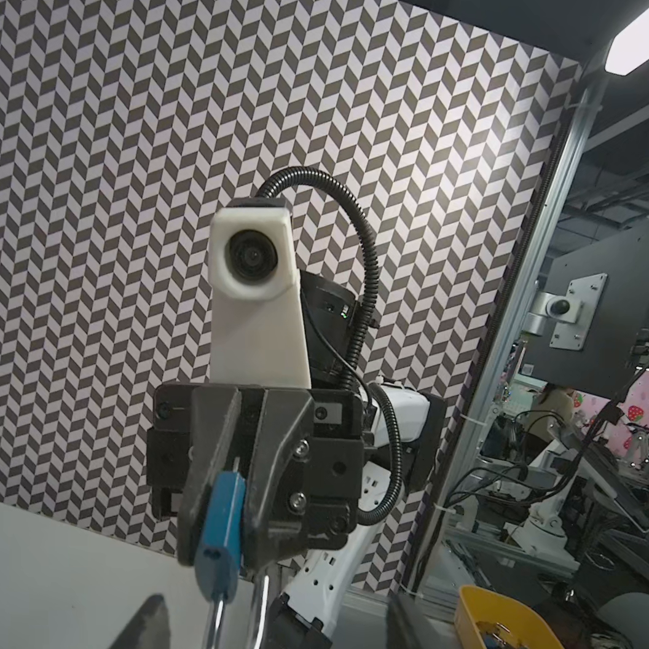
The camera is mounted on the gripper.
### Sideways, where's the blue padlock compared to the fingertips? In cm, please. Leave out the unit. Count right as positive.
-1.4

### How far away along the pointing direction is the blue padlock from the gripper fingertips? In cm, please. Leave out the unit.
2.0

